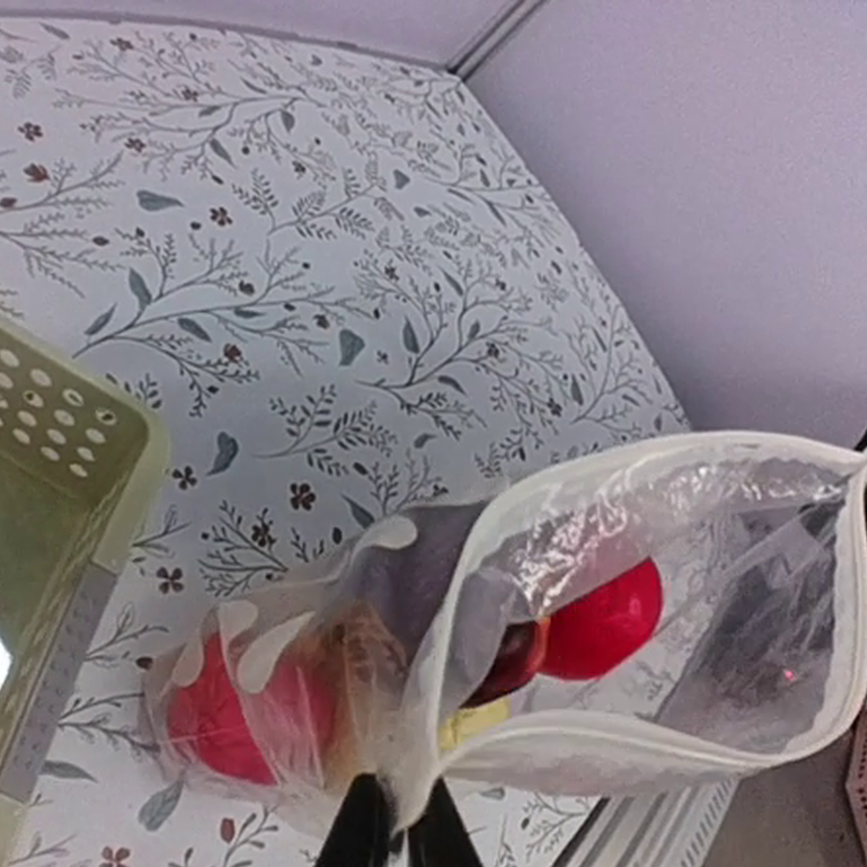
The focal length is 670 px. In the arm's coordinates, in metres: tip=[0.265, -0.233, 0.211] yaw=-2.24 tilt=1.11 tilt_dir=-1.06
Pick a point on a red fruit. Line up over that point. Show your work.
Red fruit: pixel (209, 731)
Going straight down, the gripper lands at: (95, 783)
Error right in the image ≈ 0.029 m
Error up in the image ≈ 0.025 m
Image right, in the arm's axes = (cos(yaw), sin(yaw)) = (cos(-2.24), sin(-2.24)) = (-0.620, -0.784)
Image up, in the arm's axes = (-sin(yaw), cos(yaw)) = (0.784, -0.620)
Move = error right × image right + error up × image up = 0.029 × (-0.620, -0.784) + 0.025 × (0.784, -0.620) = (0.002, -0.038) m
Target = tip + move = (0.265, -0.233) + (0.002, -0.038) = (0.267, -0.271) m
Length of the move = √(0.002² + (-0.038)²) = 0.038 m
Lined up before moving (within 0.02 m)? 0.038 ≥ 0.02, so no
